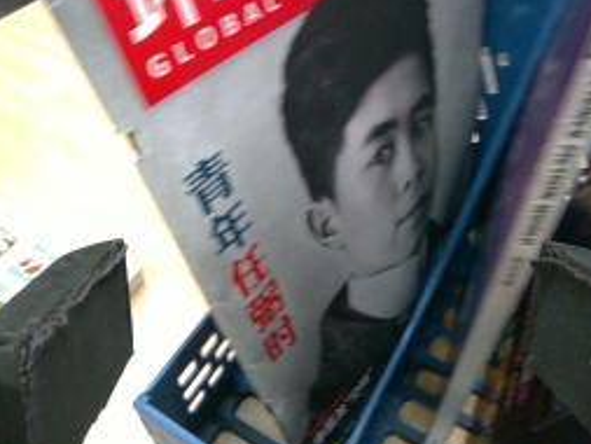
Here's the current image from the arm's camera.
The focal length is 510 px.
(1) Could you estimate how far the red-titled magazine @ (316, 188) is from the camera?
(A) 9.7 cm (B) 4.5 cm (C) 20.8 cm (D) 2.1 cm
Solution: (C) 20.8 cm
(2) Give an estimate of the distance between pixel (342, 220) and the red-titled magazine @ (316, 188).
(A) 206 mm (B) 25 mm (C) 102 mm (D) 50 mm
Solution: (B) 25 mm
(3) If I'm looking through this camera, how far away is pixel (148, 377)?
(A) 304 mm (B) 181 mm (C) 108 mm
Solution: (A) 304 mm
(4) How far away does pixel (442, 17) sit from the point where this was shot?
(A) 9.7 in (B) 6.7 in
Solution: (A) 9.7 in
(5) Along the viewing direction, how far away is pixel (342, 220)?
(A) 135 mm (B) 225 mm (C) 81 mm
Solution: (B) 225 mm
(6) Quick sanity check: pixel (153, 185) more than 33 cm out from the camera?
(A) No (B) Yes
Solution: (A) No
